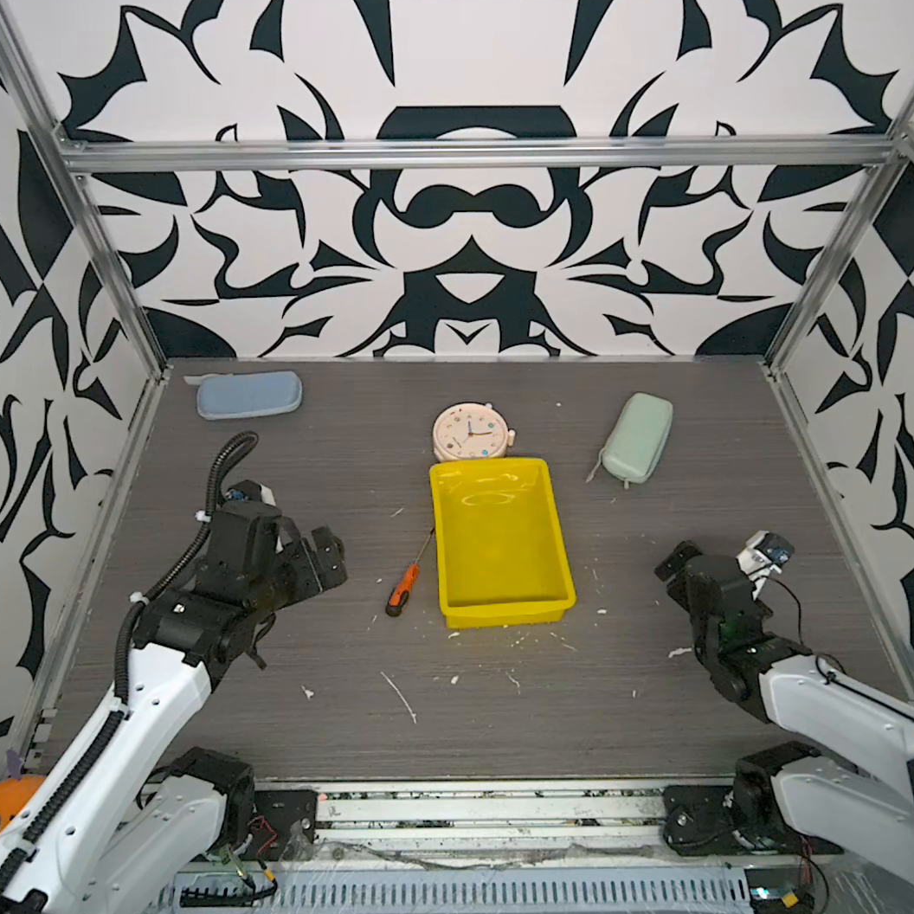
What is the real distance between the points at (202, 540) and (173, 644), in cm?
10.6
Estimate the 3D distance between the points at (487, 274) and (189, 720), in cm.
84.4
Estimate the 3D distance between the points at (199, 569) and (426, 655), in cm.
39.3
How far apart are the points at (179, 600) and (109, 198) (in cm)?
73.6
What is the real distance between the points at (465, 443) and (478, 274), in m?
0.303
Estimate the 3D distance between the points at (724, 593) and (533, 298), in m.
0.655
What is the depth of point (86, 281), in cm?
105.7
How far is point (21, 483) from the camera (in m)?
0.898
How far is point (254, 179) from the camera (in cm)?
100.7
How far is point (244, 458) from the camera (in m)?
0.668
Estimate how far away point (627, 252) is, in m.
1.116
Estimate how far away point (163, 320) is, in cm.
120.2
